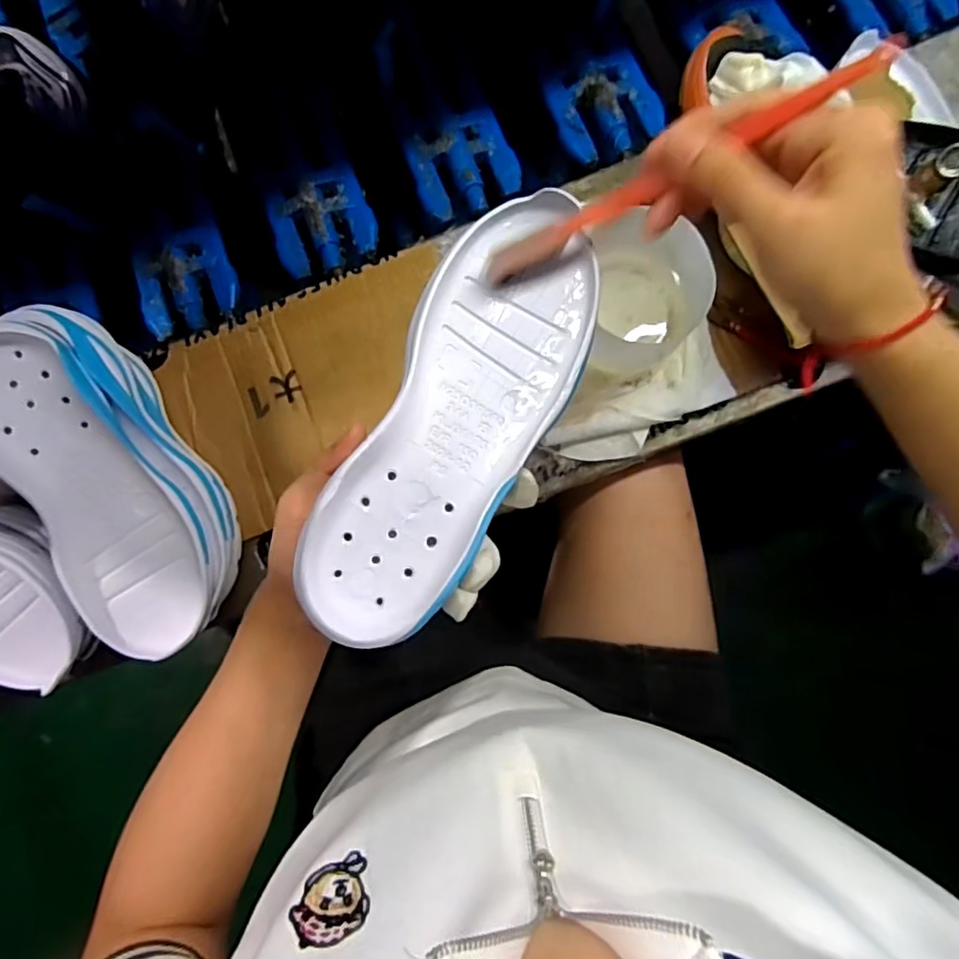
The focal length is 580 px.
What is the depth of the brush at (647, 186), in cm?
25.6
